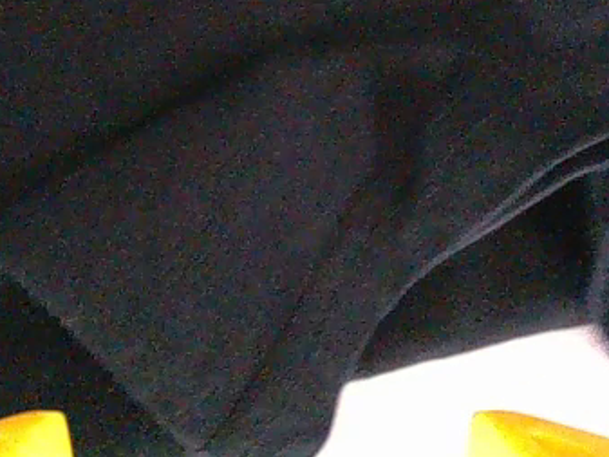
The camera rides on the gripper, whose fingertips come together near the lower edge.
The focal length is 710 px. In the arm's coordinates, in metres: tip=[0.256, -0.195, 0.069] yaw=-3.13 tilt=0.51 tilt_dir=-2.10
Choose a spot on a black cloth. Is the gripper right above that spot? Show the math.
Black cloth: at (161, 93)
Going straight down, the gripper lands at: (204, 364)
Offset right in the picture ≈ -0.007 m
Offset up in the picture ≈ 0.051 m
Picture right, in the arm's axes = (cos(yaw), sin(yaw)) = (cos(-3.13), sin(-3.13)) = (-1.000, -0.012)
Picture up, in the arm's axes = (-sin(yaw), cos(yaw)) = (0.012, -1.000)
Move = offset right × picture right + offset up × picture up = -0.007 × (-1.000, -0.012) + 0.051 × (0.012, -1.000) = (0.008, -0.051) m
Target = tip + move = (0.256, -0.195) + (0.008, -0.051) = (0.264, -0.246) m
Length of the move = √(0.008² + (-0.051)²) = 0.052 m
Lined up (within 0.02 m)? 0.052 ≥ 0.02, so no
